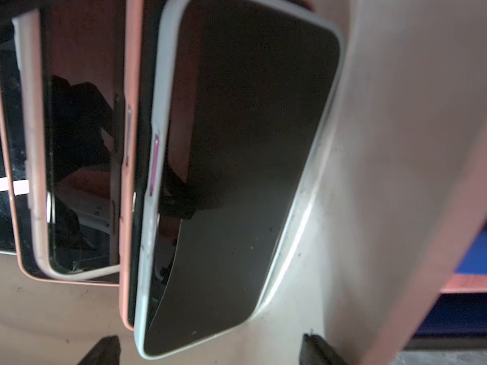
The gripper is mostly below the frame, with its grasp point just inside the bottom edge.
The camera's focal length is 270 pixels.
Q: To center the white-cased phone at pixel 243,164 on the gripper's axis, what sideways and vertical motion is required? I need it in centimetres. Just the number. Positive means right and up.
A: 1.5, 4.8
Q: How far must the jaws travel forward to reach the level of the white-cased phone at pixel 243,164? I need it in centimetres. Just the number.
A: 5.1
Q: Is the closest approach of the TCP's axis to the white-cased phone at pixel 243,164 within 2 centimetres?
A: no
